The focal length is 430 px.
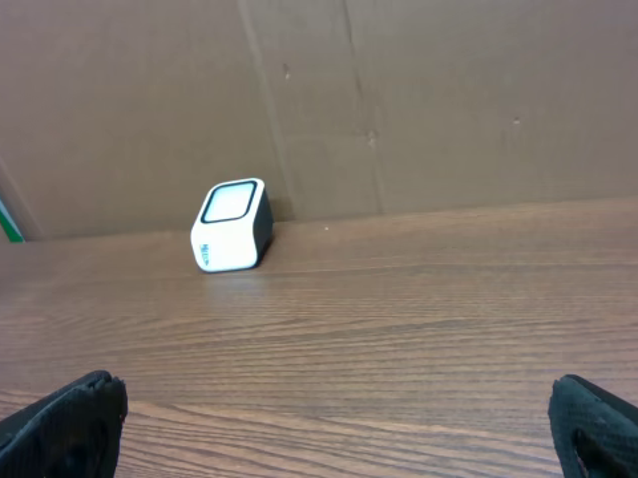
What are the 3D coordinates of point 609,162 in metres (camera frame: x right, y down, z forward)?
(0.363, -0.096, 0.512)

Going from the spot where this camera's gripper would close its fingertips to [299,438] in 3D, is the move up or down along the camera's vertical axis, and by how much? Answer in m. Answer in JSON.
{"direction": "down", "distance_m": 0.111}

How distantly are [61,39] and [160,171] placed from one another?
251 millimetres

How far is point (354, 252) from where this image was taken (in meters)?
0.556

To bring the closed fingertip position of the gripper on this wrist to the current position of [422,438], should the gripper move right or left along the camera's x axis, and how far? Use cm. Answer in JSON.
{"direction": "right", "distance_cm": 6.5}

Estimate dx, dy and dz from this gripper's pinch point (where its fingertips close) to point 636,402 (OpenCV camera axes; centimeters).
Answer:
(20.5, 7.5, 17.7)

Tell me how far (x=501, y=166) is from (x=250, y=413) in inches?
17.14

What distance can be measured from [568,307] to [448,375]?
0.133 metres

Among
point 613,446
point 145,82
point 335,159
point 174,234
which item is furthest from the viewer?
point 174,234

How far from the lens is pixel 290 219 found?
0.717 m

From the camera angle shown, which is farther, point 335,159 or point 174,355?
point 335,159

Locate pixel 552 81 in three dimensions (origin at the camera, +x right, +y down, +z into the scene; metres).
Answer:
(0.278, -0.188, 0.494)

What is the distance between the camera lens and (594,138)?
0.506m

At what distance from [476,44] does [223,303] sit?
43.3 centimetres

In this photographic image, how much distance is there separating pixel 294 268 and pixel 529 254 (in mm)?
280

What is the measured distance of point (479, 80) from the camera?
521mm

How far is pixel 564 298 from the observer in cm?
38.1

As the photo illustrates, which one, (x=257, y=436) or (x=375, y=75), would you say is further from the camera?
(x=375, y=75)

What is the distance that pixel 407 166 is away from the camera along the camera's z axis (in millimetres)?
606

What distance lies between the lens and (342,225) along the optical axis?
645mm

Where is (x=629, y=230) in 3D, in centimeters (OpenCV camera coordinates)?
(34.5, -1.0, 45.4)

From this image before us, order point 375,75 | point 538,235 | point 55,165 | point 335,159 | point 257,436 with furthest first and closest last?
1. point 55,165
2. point 335,159
3. point 375,75
4. point 538,235
5. point 257,436

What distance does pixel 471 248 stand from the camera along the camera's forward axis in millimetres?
498

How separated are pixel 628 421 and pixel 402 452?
0.799ft

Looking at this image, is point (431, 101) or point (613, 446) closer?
point (613, 446)

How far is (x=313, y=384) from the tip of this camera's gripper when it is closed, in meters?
0.281

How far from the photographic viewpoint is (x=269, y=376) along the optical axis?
38.3 centimetres
